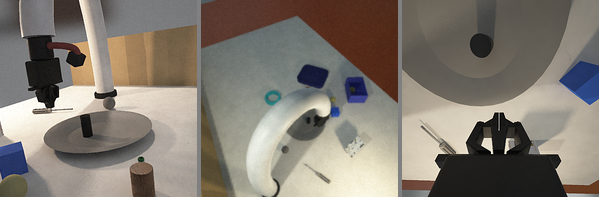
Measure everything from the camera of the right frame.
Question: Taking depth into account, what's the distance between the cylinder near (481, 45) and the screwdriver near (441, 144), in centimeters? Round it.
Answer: approximately 28cm

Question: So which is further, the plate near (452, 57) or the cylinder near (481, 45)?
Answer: the plate

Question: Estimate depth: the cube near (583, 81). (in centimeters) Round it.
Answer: approximately 14cm

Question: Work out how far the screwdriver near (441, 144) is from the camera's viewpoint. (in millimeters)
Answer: approximately 264mm

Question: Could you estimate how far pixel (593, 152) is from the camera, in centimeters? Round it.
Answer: approximately 32cm

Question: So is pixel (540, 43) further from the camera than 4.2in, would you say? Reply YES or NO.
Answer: YES

